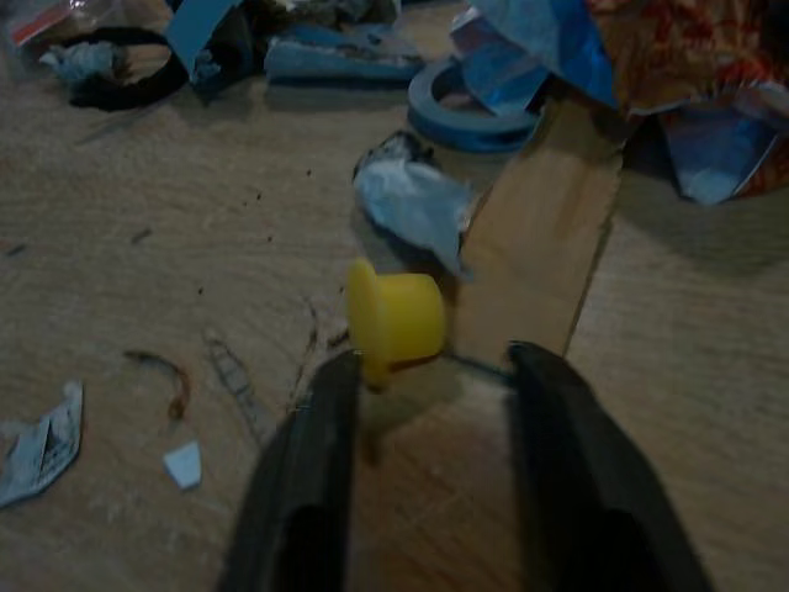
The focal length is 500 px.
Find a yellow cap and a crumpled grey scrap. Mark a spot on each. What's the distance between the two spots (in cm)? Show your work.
Yellow cap: pixel (392, 313), depth ≈ 11.0 cm
Crumpled grey scrap: pixel (413, 204), depth ≈ 12.9 cm
Difference in the image plane ≈ 2.8 cm
Depth difference = 12.9 - 11.0 = 1.9 cm
Total distance = √(difference in the image plane² + depth difference²) = √(2.8² + 1.9²) = 3.4 cm
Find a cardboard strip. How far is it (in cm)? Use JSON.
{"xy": [543, 234], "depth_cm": 13.8}
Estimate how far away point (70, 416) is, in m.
0.126
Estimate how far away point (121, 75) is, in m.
0.259
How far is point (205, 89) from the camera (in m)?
0.238
